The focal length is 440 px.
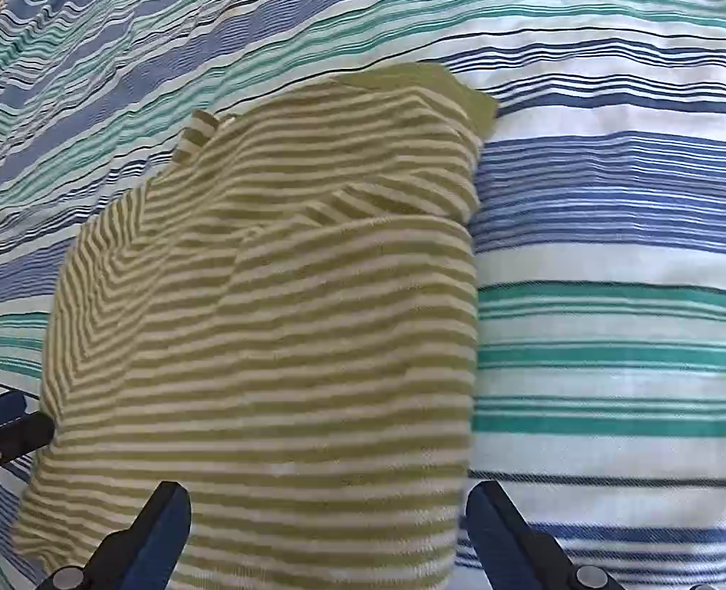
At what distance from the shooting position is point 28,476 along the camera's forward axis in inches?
7.75

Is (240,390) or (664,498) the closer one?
(664,498)

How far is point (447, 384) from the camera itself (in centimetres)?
11.5

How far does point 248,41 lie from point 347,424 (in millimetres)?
275

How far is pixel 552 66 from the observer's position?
0.520ft

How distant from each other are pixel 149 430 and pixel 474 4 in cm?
24.9

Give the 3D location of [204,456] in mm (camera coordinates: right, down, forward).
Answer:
(-53, 53, 135)

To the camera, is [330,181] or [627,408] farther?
[330,181]

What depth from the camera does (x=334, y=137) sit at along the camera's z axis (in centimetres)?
16.8

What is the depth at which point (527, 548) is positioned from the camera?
0.069 m

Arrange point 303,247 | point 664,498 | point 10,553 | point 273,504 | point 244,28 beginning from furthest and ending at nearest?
point 244,28, point 10,553, point 303,247, point 273,504, point 664,498

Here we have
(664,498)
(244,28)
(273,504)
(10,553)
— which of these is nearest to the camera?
(664,498)

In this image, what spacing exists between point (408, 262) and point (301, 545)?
0.087 metres

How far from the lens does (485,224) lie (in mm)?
146

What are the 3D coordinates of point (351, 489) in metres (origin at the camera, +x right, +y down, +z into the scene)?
(-0.003, 0.052, 0.111)

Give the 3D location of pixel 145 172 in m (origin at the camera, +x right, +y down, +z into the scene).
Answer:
(-0.136, -0.084, 0.254)

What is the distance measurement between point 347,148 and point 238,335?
0.267 feet

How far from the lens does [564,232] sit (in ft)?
0.443

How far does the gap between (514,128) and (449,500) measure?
0.437ft

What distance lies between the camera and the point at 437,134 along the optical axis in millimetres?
152

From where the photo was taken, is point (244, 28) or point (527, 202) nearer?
point (527, 202)

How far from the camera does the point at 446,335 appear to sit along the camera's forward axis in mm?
119
